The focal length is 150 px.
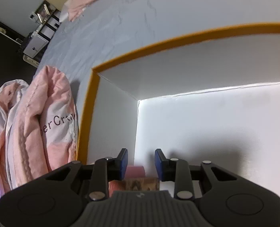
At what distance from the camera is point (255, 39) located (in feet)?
0.32

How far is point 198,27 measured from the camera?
26.5cm

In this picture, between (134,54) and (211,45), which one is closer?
(211,45)

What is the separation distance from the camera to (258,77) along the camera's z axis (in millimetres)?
153

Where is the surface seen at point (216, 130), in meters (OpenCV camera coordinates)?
(0.107, 0.024, 0.189)

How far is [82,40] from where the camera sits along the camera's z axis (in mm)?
534

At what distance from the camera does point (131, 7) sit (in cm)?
43.6

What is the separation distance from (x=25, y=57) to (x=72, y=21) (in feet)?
3.44

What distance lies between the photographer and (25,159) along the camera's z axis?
23.8cm

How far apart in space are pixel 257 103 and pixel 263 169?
0.305 ft

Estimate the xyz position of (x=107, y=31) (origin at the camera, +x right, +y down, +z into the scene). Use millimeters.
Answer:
(-112, -286, 450)

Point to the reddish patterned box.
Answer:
(142, 183)

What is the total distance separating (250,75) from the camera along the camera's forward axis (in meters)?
0.15

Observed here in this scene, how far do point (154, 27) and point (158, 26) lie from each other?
0.01 m

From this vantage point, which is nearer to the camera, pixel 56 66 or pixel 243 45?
pixel 243 45

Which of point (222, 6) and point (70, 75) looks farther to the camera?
point (70, 75)

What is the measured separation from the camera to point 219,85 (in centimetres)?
18.9

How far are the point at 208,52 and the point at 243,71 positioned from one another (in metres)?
0.06
